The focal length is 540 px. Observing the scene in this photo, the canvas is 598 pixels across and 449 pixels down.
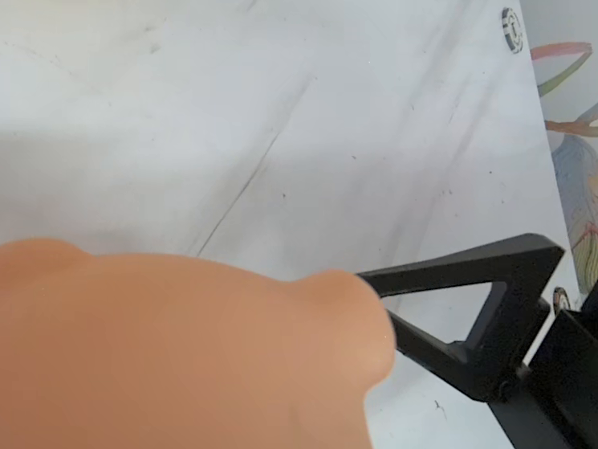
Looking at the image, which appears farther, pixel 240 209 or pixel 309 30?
pixel 309 30

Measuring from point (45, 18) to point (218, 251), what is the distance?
0.341 feet

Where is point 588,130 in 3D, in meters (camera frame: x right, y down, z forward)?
(0.294, -0.086, 0.699)

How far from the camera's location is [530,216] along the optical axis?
56.3cm

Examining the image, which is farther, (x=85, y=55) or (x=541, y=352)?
(x=541, y=352)

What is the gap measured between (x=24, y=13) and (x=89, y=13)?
0.090 ft

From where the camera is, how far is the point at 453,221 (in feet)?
1.392

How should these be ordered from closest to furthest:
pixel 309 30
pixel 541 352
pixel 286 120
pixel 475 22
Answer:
pixel 541 352 < pixel 286 120 < pixel 309 30 < pixel 475 22

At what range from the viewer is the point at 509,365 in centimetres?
23.4

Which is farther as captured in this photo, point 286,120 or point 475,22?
point 475,22

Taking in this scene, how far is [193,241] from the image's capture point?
0.706ft

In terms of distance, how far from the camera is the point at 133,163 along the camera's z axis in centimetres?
19.8

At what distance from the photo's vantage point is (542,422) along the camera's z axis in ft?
0.702

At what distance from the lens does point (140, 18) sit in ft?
0.712

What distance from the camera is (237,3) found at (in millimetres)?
271

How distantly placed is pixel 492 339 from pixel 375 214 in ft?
0.397

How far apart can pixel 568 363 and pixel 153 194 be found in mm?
159

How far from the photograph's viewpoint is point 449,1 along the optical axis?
496mm

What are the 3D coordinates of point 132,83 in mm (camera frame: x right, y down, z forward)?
(-65, -50, 206)

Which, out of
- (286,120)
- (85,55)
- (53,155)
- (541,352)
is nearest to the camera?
(53,155)

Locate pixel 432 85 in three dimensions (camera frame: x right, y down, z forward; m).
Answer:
(0.086, -0.088, 0.438)
